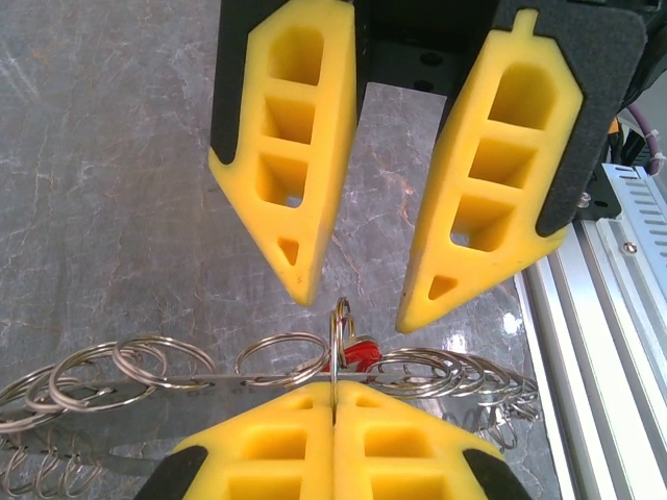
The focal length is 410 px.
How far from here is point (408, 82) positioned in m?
0.13

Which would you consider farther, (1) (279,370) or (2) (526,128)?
(1) (279,370)

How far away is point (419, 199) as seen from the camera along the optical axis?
1.086 ft

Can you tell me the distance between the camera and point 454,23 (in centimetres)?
10.4

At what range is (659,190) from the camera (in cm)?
36.2

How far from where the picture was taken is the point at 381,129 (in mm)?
378

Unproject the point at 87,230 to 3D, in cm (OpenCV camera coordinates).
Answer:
(-17.0, -1.4, 28.7)

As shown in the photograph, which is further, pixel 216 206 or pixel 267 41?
pixel 216 206

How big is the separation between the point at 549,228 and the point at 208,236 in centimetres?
24.9

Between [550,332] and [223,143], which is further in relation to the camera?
[550,332]

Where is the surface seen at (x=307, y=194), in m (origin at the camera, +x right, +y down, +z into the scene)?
(-0.004, -0.012, 0.085)

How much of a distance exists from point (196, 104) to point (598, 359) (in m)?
0.38

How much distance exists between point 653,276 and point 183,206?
1.167ft

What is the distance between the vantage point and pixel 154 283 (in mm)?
267

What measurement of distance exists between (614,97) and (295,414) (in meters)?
0.08

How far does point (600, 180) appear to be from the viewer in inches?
13.74

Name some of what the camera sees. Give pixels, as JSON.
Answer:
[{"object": "keyring", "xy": [336, 331]}, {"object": "flat metal strip", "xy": [227, 390]}]

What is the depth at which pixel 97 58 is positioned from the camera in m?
0.41
